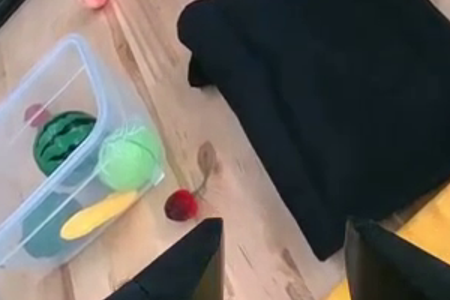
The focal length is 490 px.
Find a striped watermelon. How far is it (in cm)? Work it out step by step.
Pixel: (63, 132)
Edges: (36, 161), (83, 113)
Apparent size = sqrt((83 - 36)^2 + (161 - 113)^2) = 67 px
True size ≈ 5.2 cm
Distance from the camera = focal length * true size / apparent size = 490 * 5.2 / 67 = 38.0 cm
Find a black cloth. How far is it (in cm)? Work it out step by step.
Pixel: (371, 99)
Edges: (250, 142), (434, 7)
Apparent size = sqrt((434 - 250)^2 + (142 - 7)^2) = 228 px
True size ≈ 14.0 cm
Distance from the camera = focal length * true size / apparent size = 490 * 14.0 / 228 = 30.1 cm
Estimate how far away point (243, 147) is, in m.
0.344
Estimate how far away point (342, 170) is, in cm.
28.2
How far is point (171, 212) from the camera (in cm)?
34.0
